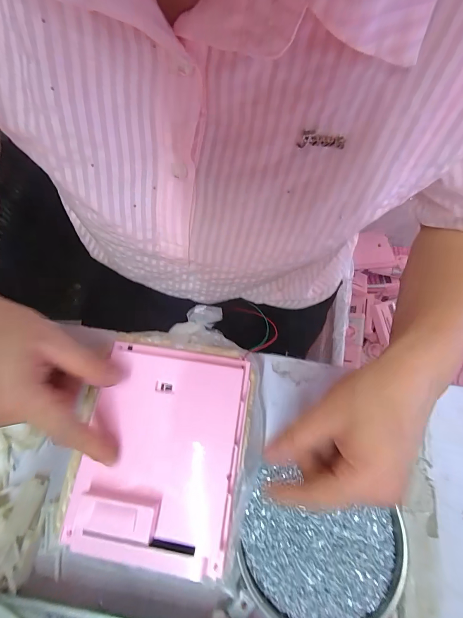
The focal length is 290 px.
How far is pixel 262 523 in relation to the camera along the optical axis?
252 mm

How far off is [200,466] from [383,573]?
171mm

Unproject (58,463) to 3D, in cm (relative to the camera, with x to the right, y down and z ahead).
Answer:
(-16.9, 15.1, 28.6)

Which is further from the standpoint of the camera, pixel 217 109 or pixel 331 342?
pixel 331 342

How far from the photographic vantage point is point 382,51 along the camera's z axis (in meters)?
0.13

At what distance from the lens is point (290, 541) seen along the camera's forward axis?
249mm

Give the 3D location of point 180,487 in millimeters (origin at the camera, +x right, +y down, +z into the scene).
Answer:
(-39, 138, 226)

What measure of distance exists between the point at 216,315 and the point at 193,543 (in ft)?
0.61

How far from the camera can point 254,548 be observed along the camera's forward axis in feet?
0.80

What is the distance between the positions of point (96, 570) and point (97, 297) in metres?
0.28

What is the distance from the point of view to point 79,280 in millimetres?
374

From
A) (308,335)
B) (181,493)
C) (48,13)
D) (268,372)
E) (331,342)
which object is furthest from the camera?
(331,342)

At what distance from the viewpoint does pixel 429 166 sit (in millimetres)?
176

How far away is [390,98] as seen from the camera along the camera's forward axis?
15.7 cm

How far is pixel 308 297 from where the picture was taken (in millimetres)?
363

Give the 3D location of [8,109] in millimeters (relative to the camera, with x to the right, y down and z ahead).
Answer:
(-128, -115, 169)

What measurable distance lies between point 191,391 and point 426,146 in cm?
23.7

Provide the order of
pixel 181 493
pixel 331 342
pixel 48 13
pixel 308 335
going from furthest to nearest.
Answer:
pixel 331 342 > pixel 308 335 > pixel 181 493 > pixel 48 13

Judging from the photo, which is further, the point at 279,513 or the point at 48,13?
the point at 279,513

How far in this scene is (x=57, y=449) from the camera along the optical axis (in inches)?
11.40

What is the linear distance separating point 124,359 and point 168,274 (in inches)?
3.60
